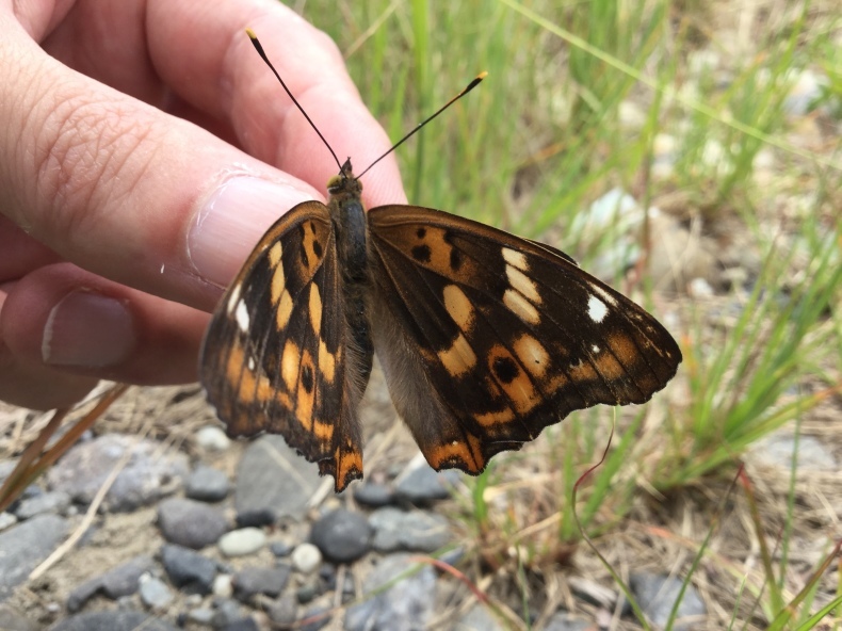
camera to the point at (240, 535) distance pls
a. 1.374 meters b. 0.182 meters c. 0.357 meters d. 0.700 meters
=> c
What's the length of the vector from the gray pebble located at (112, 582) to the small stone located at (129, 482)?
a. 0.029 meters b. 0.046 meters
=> b
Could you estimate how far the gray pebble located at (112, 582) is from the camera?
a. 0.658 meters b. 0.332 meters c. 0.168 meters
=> b
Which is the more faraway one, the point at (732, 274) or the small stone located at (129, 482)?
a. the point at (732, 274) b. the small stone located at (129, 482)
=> a
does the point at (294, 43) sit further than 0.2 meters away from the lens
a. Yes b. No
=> a
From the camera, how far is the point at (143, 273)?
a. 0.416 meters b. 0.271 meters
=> b
